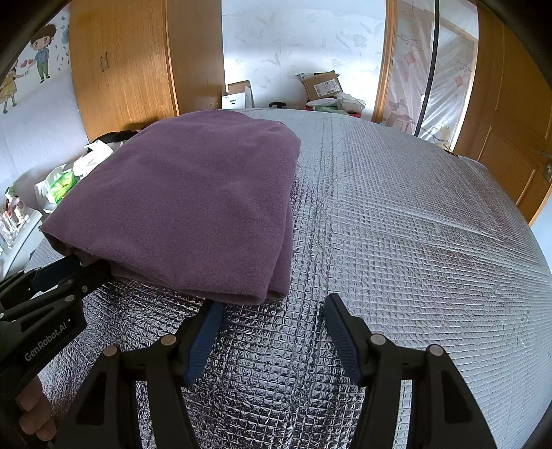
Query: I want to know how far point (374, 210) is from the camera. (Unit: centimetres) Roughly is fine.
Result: 18
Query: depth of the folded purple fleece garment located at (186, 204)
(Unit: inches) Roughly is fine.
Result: 5
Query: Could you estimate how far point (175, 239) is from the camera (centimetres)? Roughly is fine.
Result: 11
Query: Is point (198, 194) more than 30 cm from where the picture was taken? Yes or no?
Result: no
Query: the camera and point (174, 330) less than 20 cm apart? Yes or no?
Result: yes
